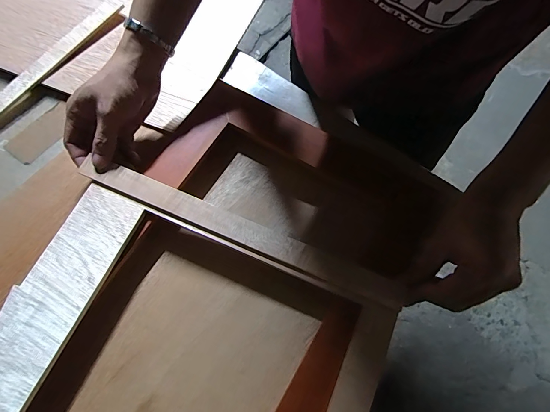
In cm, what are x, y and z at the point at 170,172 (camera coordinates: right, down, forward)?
(-11.9, -3.9, 38.3)

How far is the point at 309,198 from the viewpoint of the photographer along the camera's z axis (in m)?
0.403

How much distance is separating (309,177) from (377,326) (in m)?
0.185

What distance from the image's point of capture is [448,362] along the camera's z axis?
3.577 feet

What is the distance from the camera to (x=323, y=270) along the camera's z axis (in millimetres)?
334

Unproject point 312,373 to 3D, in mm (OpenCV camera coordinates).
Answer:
(35, 157, 313)

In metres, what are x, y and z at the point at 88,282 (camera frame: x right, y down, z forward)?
(-0.184, 0.076, 0.330)

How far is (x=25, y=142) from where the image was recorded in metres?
0.441

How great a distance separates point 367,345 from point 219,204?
0.731 feet

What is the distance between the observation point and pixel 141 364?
34.2cm

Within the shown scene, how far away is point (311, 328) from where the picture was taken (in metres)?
0.351

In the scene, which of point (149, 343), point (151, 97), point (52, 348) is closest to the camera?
point (52, 348)

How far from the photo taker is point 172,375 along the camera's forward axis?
0.338 metres

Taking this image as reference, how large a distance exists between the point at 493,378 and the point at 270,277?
3.433 feet

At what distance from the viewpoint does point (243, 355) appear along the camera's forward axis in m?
0.344

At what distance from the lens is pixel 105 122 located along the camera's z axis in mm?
346

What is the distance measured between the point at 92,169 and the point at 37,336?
0.174 m

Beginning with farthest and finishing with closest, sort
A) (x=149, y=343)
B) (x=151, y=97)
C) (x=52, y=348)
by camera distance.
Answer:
(x=151, y=97), (x=149, y=343), (x=52, y=348)

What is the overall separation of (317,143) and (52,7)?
1.504 feet

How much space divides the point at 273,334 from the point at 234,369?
5.2 cm

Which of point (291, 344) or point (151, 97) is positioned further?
point (151, 97)

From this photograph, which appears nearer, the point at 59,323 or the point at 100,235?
the point at 59,323

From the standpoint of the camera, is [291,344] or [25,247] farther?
[25,247]
